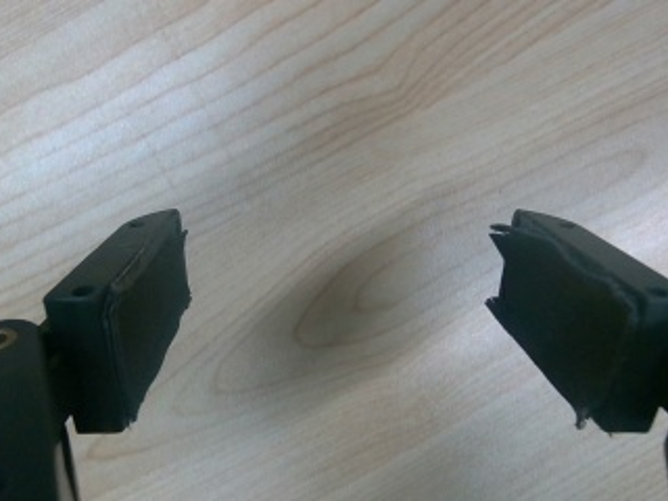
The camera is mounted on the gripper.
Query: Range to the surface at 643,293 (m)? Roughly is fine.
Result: Approximately 0.07 meters
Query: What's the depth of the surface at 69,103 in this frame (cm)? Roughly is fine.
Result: Approximately 14 centimeters
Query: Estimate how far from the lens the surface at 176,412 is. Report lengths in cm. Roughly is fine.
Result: Approximately 14 centimeters
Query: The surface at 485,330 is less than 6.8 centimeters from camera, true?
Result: No
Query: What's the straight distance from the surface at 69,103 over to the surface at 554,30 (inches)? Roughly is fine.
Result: Approximately 6 inches
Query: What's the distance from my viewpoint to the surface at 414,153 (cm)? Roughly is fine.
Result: Approximately 15 centimeters
